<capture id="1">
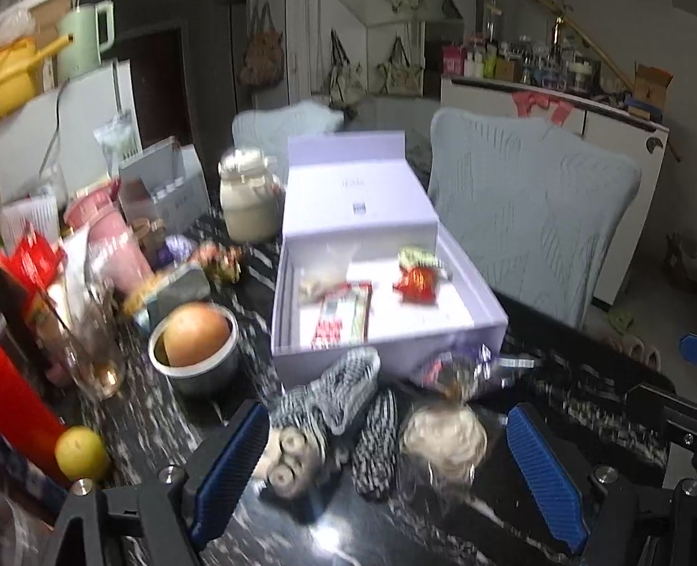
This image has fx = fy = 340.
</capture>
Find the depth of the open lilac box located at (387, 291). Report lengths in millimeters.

435mm

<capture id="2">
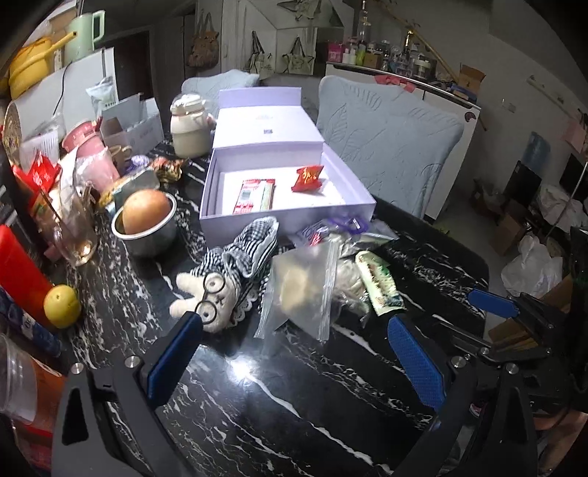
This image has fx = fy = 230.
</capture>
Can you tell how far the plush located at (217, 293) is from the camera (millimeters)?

175mm

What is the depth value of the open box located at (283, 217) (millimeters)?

262mm

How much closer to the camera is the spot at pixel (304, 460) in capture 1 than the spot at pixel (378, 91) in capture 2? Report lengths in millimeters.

323mm

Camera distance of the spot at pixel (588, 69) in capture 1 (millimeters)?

1102mm

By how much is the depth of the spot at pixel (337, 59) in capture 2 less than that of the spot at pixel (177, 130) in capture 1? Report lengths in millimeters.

1945mm

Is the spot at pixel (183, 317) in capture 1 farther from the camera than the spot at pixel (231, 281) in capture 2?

yep

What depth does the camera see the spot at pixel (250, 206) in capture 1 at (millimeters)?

527mm

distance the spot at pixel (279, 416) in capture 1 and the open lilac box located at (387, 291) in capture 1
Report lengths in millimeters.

235mm

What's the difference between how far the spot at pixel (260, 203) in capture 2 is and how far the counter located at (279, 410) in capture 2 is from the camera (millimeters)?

176mm

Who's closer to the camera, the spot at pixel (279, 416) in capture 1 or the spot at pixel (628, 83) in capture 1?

the spot at pixel (279, 416) in capture 1

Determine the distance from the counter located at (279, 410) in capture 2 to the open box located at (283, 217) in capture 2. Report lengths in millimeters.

206mm

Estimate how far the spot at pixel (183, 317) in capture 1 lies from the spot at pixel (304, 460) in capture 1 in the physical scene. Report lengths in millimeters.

180mm

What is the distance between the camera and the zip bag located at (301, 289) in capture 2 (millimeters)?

186mm

